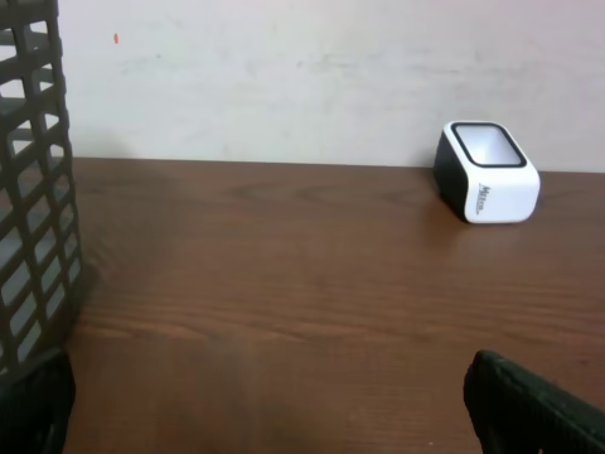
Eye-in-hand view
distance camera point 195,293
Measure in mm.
Approx. 362 mm
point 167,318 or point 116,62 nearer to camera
Point 167,318
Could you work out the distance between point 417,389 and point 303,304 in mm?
Approx. 113 mm
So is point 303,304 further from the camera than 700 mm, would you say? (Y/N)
N
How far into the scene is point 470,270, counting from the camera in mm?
Approx. 421 mm
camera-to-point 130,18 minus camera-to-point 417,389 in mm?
Approx. 200 mm
